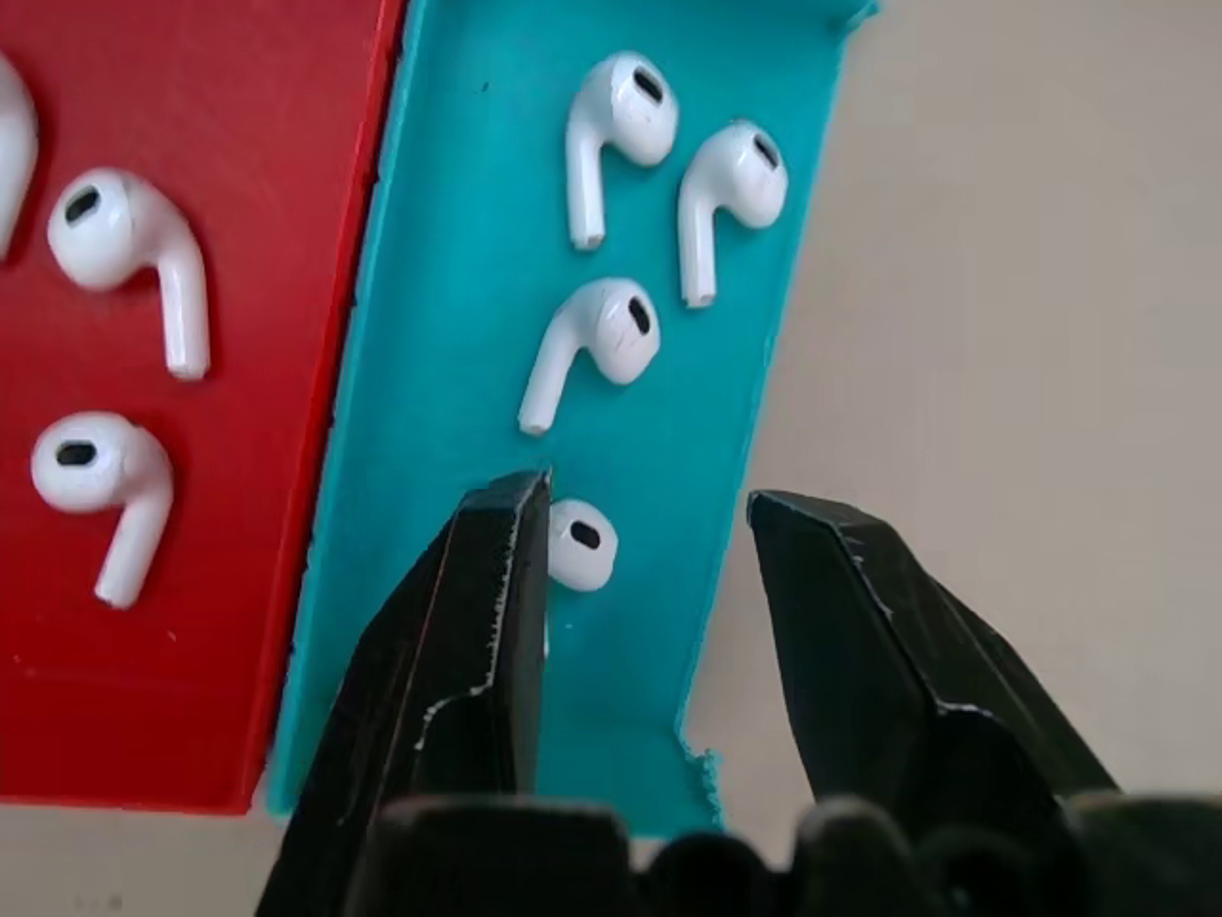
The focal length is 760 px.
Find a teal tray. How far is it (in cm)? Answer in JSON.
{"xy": [468, 258], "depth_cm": 12.9}
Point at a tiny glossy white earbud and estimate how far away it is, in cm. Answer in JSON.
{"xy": [736, 172], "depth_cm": 12.9}
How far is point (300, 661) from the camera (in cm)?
12.5
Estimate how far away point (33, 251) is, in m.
0.12
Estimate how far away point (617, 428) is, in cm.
14.1
